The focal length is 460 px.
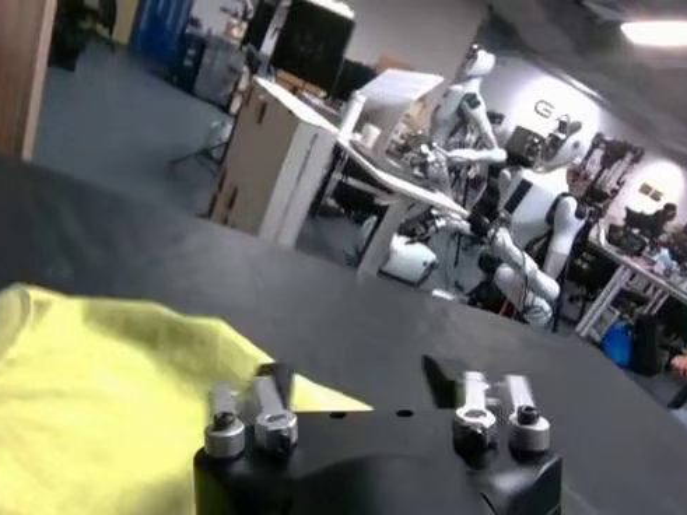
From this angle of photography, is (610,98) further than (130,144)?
Yes

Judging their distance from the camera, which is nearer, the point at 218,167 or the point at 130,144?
the point at 130,144

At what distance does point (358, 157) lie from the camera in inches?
62.53

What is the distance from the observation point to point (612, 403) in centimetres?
62.5

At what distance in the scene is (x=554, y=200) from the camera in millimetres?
1941

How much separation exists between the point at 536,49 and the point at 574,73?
1.989ft

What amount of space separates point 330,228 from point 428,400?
9.921ft

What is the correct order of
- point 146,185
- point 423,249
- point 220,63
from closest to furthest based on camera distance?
point 146,185, point 423,249, point 220,63

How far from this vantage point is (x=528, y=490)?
0.407 feet

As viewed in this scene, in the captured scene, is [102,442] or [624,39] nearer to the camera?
[102,442]

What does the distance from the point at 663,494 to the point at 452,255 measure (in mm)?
3751

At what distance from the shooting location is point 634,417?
61.5 cm

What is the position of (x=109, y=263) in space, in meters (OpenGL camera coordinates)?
(-0.204, -0.006, -0.399)

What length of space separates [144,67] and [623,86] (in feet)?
20.675

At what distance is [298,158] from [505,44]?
635.7 centimetres

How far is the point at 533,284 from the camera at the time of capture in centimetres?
184.0

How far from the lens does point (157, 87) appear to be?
5221mm

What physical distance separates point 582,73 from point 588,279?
3.563 metres

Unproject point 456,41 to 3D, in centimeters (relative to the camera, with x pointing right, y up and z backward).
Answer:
(162.4, 309.5, -656.9)

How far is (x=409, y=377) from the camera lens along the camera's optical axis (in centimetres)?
45.3

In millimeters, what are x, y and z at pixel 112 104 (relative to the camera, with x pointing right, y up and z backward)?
(-1964, 1299, -3883)

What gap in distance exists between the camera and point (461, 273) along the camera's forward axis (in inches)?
150.68

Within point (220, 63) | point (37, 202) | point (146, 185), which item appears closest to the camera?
point (37, 202)
